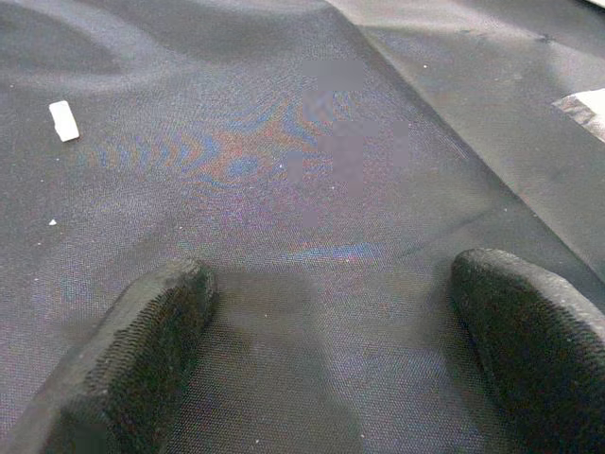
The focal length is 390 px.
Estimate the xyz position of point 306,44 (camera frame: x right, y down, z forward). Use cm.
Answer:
(0.1, -8.1, 17.3)

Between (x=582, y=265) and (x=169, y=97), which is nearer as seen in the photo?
(x=582, y=265)

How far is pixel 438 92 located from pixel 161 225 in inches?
4.58

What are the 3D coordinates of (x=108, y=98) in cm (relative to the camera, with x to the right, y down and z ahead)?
(-7.9, -5.0, 15.3)

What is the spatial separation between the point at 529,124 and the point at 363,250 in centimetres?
8.6

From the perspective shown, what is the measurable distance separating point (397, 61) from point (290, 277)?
0.368 feet

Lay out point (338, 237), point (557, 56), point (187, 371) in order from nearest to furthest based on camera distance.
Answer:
point (187, 371), point (338, 237), point (557, 56)

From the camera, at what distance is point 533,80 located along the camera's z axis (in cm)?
15.7

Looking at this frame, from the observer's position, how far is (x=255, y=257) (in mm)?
113

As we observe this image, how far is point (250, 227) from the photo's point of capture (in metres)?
0.118

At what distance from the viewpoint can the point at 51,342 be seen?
0.097 metres

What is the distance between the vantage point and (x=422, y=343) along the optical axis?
0.097 m

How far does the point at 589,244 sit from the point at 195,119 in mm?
137

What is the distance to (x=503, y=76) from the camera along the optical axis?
159 millimetres

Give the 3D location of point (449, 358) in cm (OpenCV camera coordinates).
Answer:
(3.6, 3.3, 9.5)

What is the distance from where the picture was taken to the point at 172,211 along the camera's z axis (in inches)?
4.73

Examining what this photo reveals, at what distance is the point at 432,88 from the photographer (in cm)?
15.5

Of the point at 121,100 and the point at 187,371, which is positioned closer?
the point at 187,371

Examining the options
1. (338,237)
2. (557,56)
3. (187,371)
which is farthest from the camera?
(557,56)

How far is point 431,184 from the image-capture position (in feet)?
0.417

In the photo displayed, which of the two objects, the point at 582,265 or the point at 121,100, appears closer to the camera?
the point at 582,265

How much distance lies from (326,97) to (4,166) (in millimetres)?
119

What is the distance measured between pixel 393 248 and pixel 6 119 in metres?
0.154
